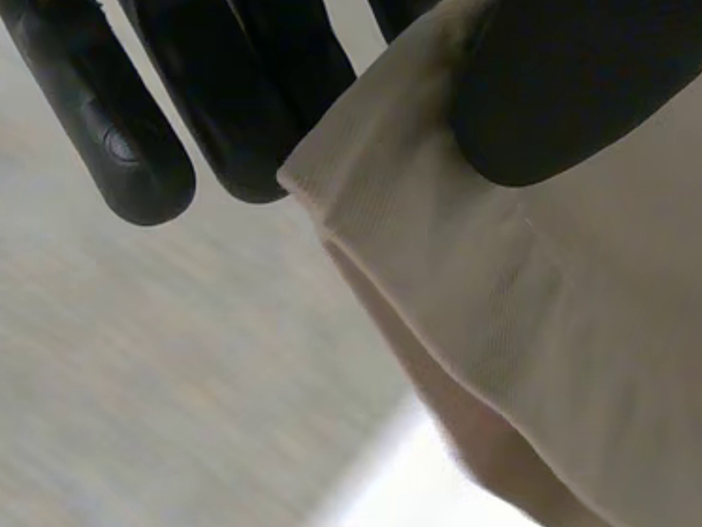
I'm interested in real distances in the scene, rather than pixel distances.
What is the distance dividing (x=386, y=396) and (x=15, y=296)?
1.037 feet

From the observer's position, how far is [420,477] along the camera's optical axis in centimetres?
53.4

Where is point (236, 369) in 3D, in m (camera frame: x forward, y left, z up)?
(0.621, 0.096, -0.088)

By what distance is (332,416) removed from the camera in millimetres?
635

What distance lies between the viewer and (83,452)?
607 mm

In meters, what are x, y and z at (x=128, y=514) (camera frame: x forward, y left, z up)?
(0.615, 0.182, -0.205)

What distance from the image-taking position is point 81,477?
1.994 ft

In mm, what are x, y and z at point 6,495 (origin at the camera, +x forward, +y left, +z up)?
(600, 277, -186)

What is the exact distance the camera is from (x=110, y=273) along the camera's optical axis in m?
0.602

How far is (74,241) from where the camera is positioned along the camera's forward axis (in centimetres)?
59.7

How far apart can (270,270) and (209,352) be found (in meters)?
0.084

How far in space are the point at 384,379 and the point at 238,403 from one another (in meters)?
0.125

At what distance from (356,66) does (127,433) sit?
361 mm

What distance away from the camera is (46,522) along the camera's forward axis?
60.5 cm

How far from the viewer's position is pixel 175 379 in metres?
0.614

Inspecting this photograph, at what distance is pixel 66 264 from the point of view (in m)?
0.597
